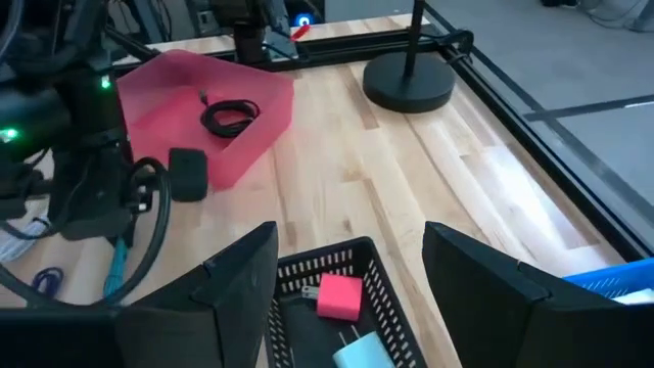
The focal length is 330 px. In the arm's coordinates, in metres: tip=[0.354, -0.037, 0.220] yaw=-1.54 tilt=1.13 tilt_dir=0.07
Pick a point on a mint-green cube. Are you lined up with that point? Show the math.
Mint-green cube: at (363, 352)
Going straight down, the gripper lands: below the image
Error right in the image ≈ 0.005 m
Error up in the image ≈ 0.027 m
Image right, in the arm's axes = (cos(yaw), sin(yaw)) = (cos(-1.54), sin(-1.54)) = (0.031, -1.000)
Image up, in the arm's axes = (-sin(yaw), cos(yaw)) = (1.000, 0.031)
Move = error right · image right + error up · image up = 0.005 · (0.031, -1.000) + 0.027 · (1.000, 0.031) = (0.027, -0.004) m
Target = tip + move = (0.354, -0.037) + (0.027, -0.004) = (0.381, -0.041) m
Distance to move = √(0.027² + (-0.004)²) = 0.027 m
Lined up (within 0.02 m)? 0.027 ≥ 0.02, so no
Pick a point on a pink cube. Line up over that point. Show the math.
Pink cube: at (339, 294)
Going straight down, the gripper lands: below the image
Error right in the image ≈ -0.014 m
Error up in the image ≈ 0.075 m
Image right, in the arm's axes = (cos(yaw), sin(yaw)) = (cos(-1.54), sin(-1.54)) = (0.031, -1.000)
Image up, in the arm's axes = (-sin(yaw), cos(yaw)) = (1.000, 0.031)
Move = error right · image right + error up · image up = -0.014 · (0.031, -1.000) + 0.075 · (1.000, 0.031) = (0.075, 0.016) m
Target = tip + move = (0.354, -0.037) + (0.075, 0.016) = (0.429, -0.021) m
Distance to move = √(0.075² + 0.016²) = 0.077 m
Lined up before moving (within 0.02 m)? 0.077 ≥ 0.02, so no
